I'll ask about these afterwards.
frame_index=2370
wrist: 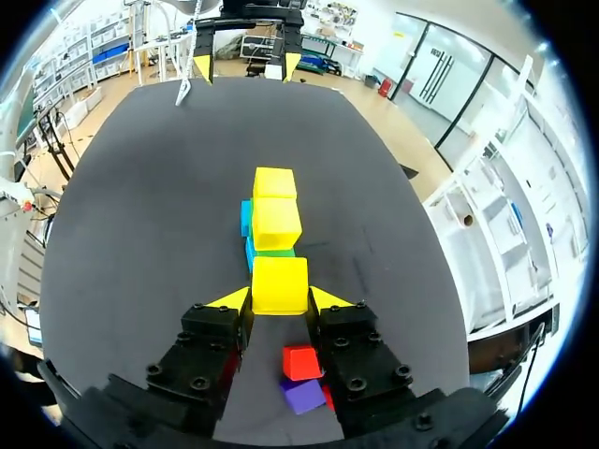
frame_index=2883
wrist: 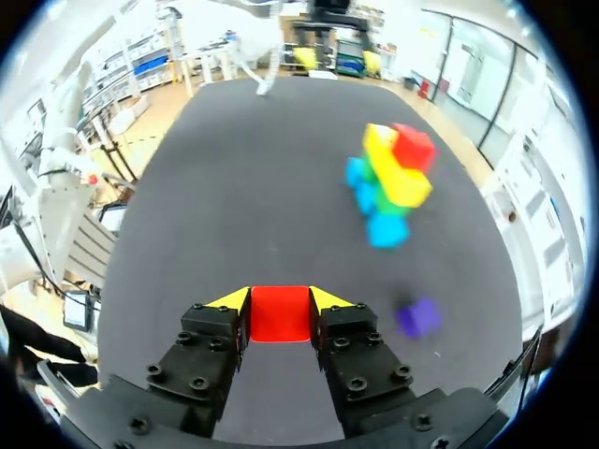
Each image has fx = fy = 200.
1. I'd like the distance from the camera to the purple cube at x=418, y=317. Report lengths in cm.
13.3 centimetres.
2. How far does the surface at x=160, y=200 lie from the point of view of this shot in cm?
23.7 centimetres.
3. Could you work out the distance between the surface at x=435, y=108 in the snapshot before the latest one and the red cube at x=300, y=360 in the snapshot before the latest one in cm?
424.2 centimetres.
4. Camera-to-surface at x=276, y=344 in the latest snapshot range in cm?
15.0 centimetres.
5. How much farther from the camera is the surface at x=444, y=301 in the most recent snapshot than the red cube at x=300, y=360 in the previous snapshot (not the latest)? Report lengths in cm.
2.9 centimetres.
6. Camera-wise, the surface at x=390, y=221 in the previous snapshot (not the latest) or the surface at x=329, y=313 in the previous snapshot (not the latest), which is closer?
The surface at x=329, y=313 in the previous snapshot (not the latest).
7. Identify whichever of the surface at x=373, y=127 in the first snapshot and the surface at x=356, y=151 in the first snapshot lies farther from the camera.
The surface at x=373, y=127 in the first snapshot.
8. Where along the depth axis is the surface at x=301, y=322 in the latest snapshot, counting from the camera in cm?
9.4 centimetres.
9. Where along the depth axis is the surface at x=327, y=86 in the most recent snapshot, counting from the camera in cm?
48.3 centimetres.
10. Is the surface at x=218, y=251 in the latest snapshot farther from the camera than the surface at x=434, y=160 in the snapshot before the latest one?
No.
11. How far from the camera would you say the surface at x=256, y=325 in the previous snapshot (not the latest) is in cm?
17.2 centimetres.
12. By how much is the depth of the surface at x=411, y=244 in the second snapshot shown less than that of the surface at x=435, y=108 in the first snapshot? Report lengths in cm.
227.7 centimetres.
